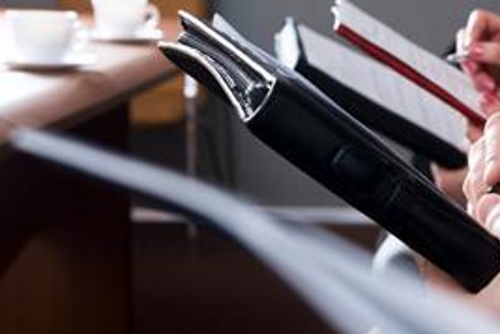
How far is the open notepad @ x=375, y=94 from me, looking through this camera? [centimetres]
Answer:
About 185.7 cm.
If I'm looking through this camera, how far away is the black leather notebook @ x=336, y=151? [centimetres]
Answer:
Somewhere near 125.0 cm.
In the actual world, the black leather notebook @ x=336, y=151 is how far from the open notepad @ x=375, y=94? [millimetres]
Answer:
Best guess: 612 mm.
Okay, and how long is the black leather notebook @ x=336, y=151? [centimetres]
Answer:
around 22.3 cm
